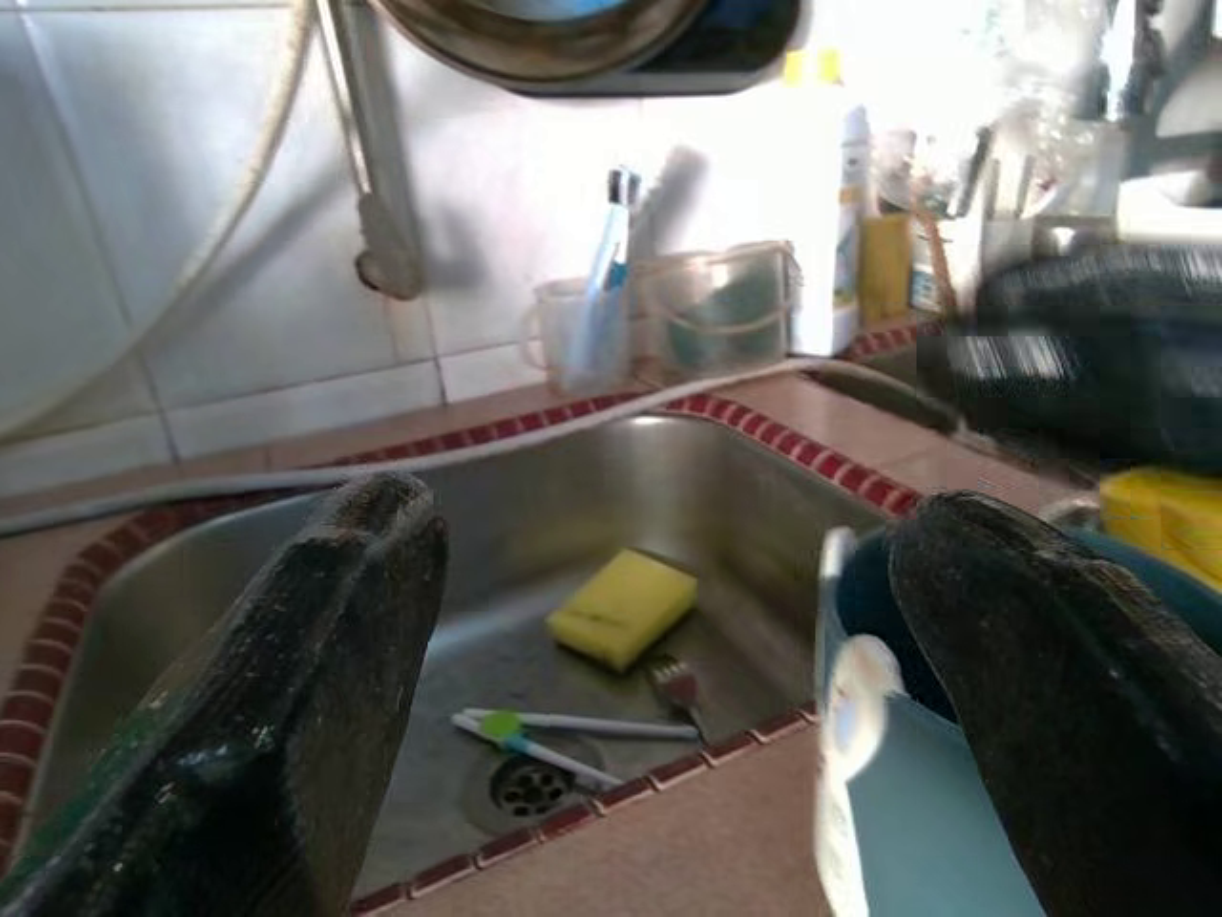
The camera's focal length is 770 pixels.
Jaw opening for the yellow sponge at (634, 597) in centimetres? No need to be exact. 9 centimetres.
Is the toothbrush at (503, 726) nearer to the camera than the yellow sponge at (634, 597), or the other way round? The toothbrush.
